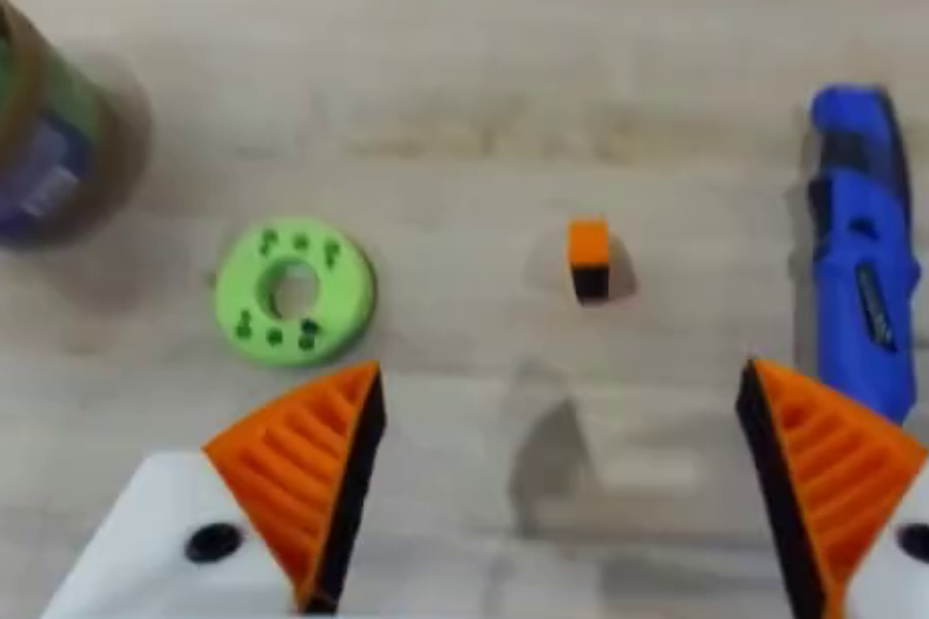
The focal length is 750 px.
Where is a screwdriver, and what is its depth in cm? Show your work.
Pixel: (860, 252)
Edges: (814, 255), (911, 251)
Apparent size = √((911 - 814)² + (255 - 251)²) = 97 px
Actual size ≈ 4.9 cm
Depth = focal length × actual size / apparent size = 750 × 4.9 / 97 = 37.9 cm
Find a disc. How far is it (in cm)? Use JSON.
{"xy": [295, 291], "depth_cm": 44.7}
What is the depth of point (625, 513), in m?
0.414
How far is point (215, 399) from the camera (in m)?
0.442
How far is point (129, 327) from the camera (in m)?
0.453
